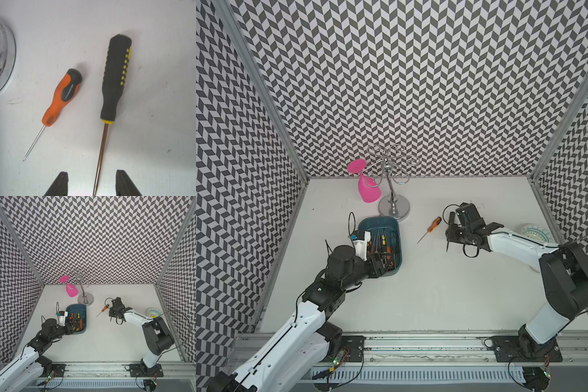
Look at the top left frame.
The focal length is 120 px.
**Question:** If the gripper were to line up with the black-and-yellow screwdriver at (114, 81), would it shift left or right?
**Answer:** right

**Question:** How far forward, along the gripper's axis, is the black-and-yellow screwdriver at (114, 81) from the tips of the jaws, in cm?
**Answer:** 6.3

